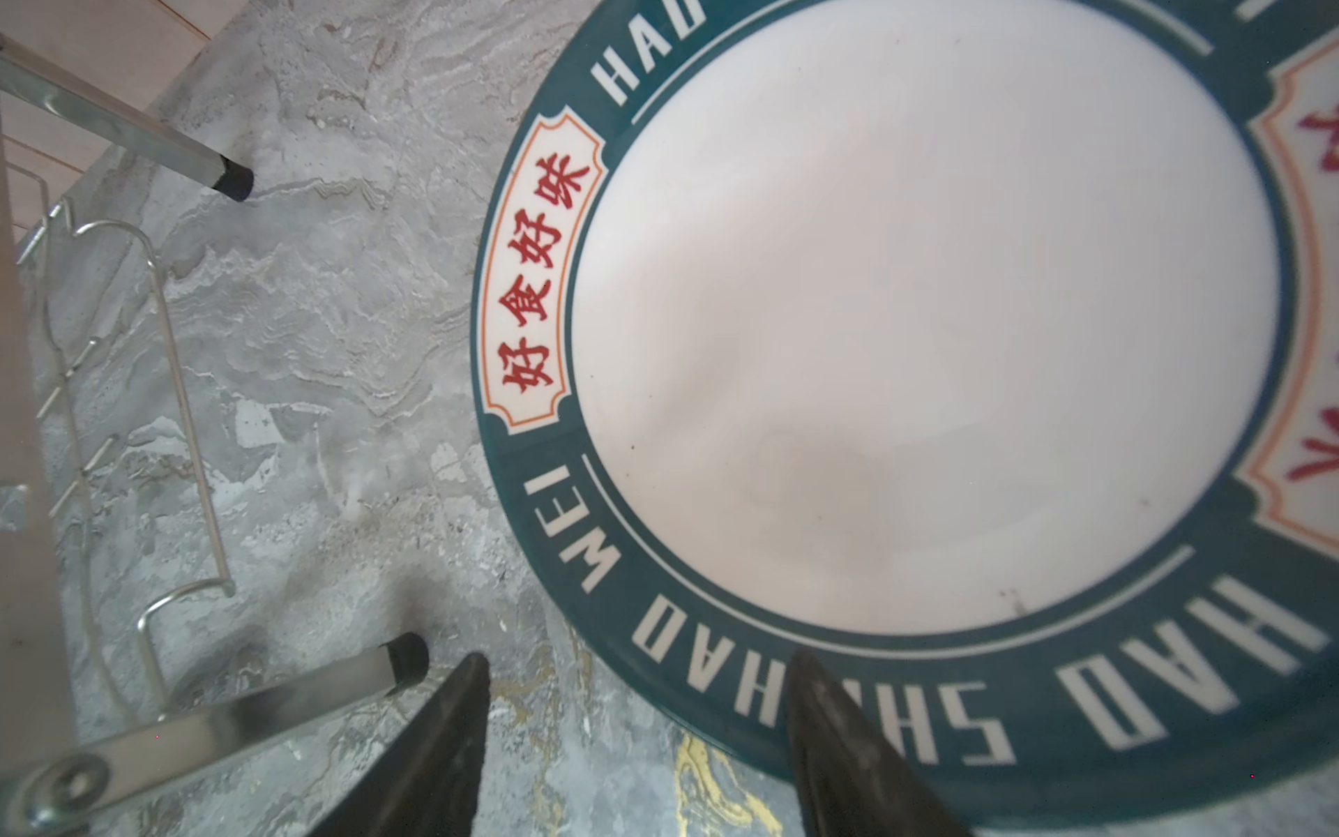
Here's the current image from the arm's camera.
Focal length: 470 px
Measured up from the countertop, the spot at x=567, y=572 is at 0.8 in.
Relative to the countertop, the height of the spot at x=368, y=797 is 3.2 in.
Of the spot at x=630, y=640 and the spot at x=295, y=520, the spot at x=295, y=520 is lower.
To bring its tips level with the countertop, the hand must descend 1.4 in.
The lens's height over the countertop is 5.1 in.
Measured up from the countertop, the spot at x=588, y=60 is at 0.8 in.
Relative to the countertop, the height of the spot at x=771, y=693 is 0.7 in.
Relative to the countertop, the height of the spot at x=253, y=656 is 0.0 in.
